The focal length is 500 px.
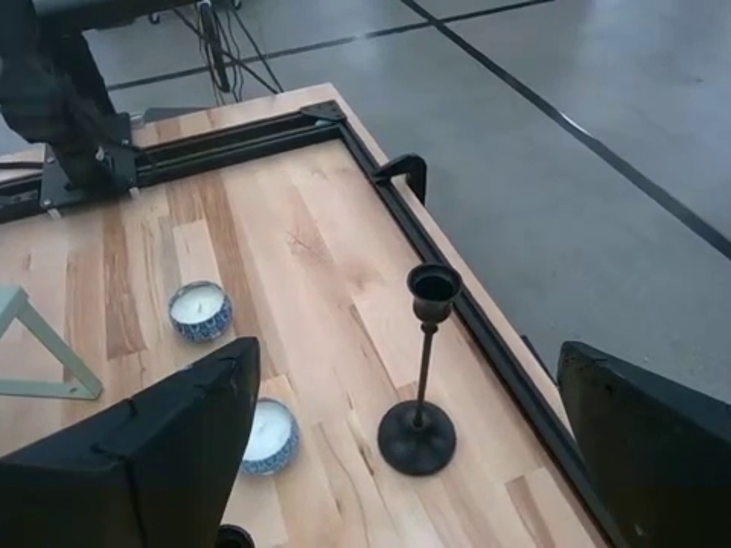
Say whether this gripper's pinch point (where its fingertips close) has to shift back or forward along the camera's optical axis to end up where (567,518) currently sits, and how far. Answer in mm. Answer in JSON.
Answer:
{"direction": "forward", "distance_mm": 276}

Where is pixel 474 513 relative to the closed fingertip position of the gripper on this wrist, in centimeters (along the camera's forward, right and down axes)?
(28.2, 7.6, 17.2)

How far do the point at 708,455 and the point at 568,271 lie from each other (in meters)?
1.71

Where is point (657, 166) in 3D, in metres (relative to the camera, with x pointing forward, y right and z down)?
(2.017, 1.200, -0.442)

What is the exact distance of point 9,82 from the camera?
1.798 ft

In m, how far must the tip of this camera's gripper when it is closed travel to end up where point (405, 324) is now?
0.41

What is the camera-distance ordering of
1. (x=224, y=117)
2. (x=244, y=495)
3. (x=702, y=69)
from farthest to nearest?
(x=702, y=69)
(x=224, y=117)
(x=244, y=495)

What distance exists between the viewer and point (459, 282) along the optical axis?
11.41 inches

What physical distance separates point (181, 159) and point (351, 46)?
2465mm

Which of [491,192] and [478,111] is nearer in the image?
[491,192]

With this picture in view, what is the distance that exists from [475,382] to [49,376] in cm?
42.4

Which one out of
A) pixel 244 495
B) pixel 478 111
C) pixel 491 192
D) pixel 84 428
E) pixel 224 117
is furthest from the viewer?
pixel 478 111

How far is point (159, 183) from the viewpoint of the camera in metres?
0.70

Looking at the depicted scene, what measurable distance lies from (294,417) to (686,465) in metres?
0.38

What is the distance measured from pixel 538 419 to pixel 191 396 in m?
0.41

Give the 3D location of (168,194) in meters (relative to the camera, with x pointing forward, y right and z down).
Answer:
(0.684, -0.274, -0.111)

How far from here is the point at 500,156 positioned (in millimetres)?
2102

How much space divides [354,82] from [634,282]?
1697 millimetres

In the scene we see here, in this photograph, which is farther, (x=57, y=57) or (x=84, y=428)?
(x=57, y=57)

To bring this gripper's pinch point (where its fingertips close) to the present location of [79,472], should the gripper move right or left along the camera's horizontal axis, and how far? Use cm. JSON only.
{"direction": "left", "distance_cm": 4.0}

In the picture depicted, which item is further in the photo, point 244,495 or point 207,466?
point 244,495

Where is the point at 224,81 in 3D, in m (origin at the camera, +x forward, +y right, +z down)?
(1.422, -0.408, -0.557)

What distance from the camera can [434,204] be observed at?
1.90m

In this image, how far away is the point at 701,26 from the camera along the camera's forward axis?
2896mm

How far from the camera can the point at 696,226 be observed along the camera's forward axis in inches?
69.92

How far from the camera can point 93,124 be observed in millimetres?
623

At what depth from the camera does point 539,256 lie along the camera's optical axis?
1698 millimetres
